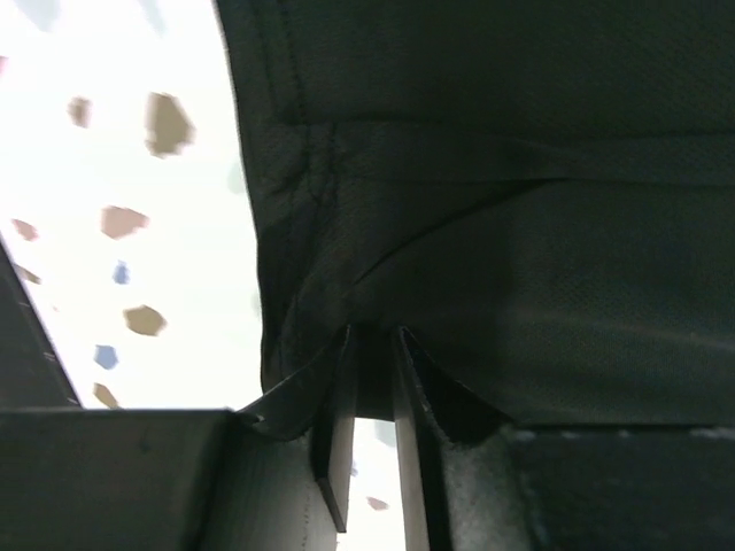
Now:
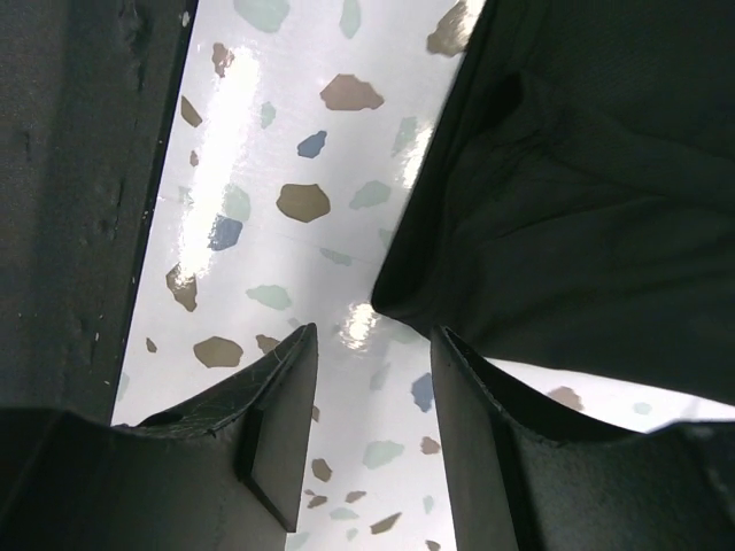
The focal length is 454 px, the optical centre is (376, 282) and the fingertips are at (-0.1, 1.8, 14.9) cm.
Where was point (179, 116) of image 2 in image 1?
[25, 281]
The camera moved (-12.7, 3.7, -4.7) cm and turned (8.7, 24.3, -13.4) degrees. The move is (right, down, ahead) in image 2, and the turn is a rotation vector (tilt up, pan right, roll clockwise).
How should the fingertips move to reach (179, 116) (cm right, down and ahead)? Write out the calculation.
Match in image 1: (25, 281)
Lens distortion: small
With the camera's turn undone = (25, 281) rotated by (-8.7, -24.3, 13.4) degrees = (-461, 204)
Disparity in x = -461 - 179 = -640 px
Pixels from centre = -461 - 376 = -837 px
Depth = (focal length * move right - pixels from centre * move ahead) / disparity = (454 * (-12.7) - (-837) * (-4.7)) / (-640) = (-5765.8 - 3933.9) / (-640) = -9699.7 / (-640) = 15.2 cm
Right of the camera = (x - centre x) * depth / focal length = (179 - 376) * 15.2 / 454 = -6.6 cm
Down from the camera = (y - centre y) * depth / focal length = (116 - 282) * 15.2 / 454 = -5.6 cm
Offset = (right, down, depth) - fingertips = (-6.6, -5.6, 15.2) - (-0.1, 1.8, 14.9) = (-6.5, -7.4, 0.3) cm
Would the fingertips close on that exact spot? no
